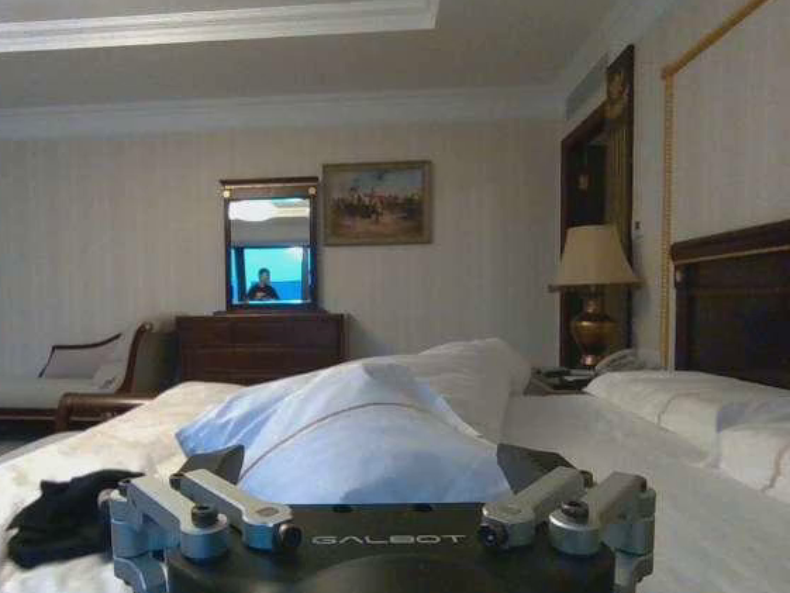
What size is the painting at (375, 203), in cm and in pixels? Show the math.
Real size ≈ 76.8 cm
Opposite edges: (323, 205), (430, 201)
Size in pixels = √((430 - 323)² + (205 - 201)²) = 107 px
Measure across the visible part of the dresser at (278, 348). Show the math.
Real size ≈ 110.5 cm
Opposite edges: (179, 348), (345, 348)
Size in pixels = 345 - 179 = 166 px
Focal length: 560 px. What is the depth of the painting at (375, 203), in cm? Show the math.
Depth = focal length × real size / size in pixels = 560 × 76.8 / 107 = 401.9 cm
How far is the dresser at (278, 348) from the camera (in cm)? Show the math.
Depth = focal length × real size / size in pixels = 560 × 110.5 / 166 = 372.8 cm
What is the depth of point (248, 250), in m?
4.06
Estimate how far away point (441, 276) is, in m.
3.99
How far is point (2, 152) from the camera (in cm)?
417.9
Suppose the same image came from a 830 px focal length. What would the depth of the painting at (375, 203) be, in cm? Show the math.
Depth = focal length × real size / size in pixels = 830 × 76.8 / 107 = 595.7 cm
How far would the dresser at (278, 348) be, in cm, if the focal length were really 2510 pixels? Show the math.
Depth = focal length × real size / size in pixels = 2510 × 110.5 / 166 = 1670.8 cm
